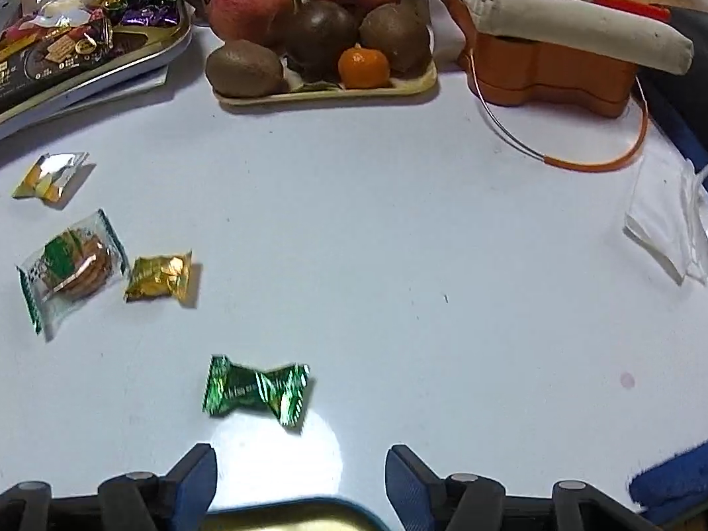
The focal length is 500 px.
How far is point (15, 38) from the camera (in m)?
0.383
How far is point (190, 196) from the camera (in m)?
0.343
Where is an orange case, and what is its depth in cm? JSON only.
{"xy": [551, 65], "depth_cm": 31.3}
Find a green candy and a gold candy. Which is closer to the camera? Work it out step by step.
Green candy: pixel (258, 390), depth ≈ 25.9 cm
Gold candy: pixel (159, 277), depth ≈ 29.7 cm
Depths: 25.9 < 29.7
Closer: green candy
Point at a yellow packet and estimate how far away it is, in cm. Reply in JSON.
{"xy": [51, 177], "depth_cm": 35.6}
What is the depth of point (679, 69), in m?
0.254
